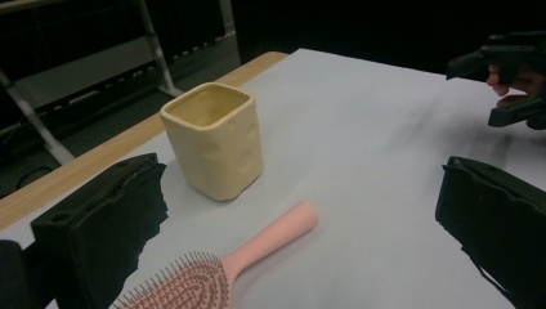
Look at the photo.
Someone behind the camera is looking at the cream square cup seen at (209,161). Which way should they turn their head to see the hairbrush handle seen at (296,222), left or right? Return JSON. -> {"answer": "right"}
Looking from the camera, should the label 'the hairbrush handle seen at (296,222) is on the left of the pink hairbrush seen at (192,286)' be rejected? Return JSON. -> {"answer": "yes"}
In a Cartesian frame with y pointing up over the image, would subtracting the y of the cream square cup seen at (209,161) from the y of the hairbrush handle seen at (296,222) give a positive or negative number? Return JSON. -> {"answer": "negative"}
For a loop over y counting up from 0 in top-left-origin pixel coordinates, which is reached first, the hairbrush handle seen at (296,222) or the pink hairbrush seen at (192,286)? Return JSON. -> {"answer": "the hairbrush handle"}
